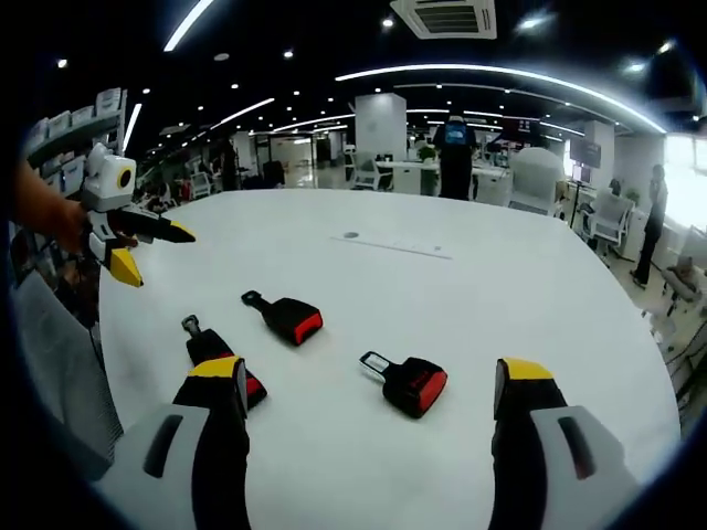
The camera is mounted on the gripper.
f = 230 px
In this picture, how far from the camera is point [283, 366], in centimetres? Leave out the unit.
23.3

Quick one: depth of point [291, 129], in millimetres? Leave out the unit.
5667

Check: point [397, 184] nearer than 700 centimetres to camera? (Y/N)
Y.

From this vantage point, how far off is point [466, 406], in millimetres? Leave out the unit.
174

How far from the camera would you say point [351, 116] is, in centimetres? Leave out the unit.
543.5

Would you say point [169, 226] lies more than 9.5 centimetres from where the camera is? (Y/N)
Y.

